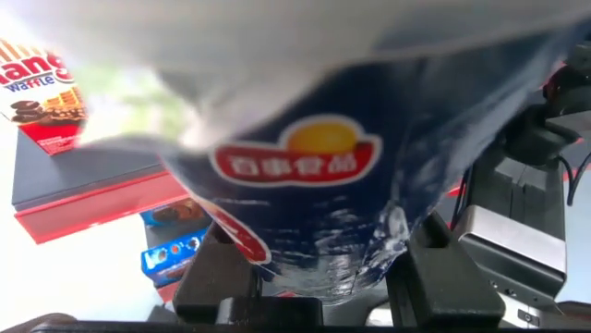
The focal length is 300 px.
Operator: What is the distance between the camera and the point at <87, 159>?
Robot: 32cm.
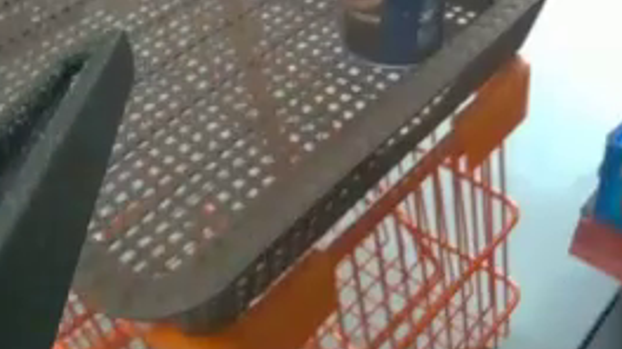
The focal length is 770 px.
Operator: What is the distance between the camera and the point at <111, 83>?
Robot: 12cm.
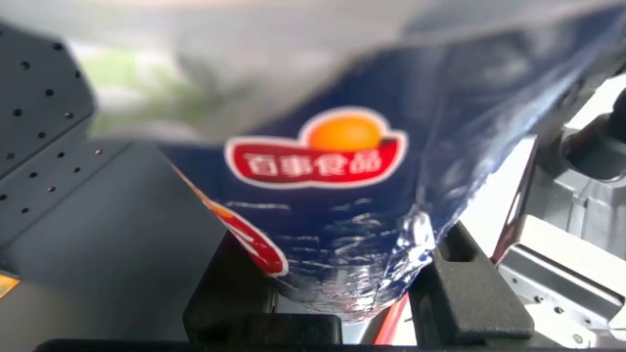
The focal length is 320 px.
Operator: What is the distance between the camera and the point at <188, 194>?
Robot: 30cm.
